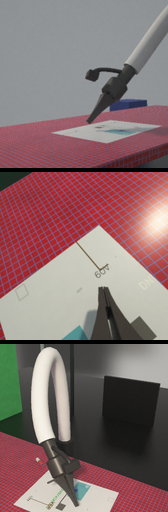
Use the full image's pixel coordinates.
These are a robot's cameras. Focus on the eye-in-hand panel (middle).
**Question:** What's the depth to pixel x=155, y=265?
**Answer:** ~14.5 centimetres

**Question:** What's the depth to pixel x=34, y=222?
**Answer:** ~23.2 centimetres

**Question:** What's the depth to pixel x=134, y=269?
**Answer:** ~15.0 centimetres

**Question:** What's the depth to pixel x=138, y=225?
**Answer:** ~17.7 centimetres

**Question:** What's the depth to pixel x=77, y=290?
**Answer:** ~15.5 centimetres

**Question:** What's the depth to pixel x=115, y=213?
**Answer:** ~19.7 centimetres

